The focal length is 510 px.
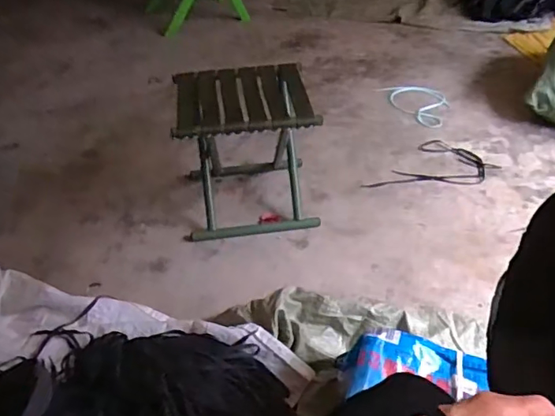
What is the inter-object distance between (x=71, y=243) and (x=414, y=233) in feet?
2.689

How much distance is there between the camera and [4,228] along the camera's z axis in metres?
1.330

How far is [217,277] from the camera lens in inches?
45.54

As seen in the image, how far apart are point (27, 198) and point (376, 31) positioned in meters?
1.479

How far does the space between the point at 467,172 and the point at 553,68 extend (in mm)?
409

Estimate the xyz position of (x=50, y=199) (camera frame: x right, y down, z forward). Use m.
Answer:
(-0.638, -0.023, 1.446)

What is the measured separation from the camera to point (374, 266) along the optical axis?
3.707 feet

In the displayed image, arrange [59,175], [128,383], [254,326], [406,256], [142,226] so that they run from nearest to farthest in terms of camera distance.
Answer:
[128,383], [254,326], [406,256], [142,226], [59,175]

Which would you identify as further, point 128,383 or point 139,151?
point 139,151

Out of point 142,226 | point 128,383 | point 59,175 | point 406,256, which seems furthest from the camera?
point 59,175

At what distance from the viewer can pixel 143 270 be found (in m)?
1.159

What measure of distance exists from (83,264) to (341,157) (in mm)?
748

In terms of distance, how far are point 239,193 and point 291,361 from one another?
561mm

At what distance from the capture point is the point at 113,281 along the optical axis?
113.3 centimetres

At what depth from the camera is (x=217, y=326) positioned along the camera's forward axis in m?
0.915

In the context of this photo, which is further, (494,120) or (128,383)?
(494,120)

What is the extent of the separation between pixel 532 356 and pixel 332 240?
72.5cm

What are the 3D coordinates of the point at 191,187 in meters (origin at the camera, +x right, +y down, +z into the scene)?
(-0.226, -0.055, 1.347)

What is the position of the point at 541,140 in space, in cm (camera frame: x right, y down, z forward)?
(77.2, -19.7, 150.0)

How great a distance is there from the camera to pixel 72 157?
1633mm

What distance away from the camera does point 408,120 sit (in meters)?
1.613

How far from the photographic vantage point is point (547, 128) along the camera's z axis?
1.527 m

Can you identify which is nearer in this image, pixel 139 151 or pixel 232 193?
pixel 232 193
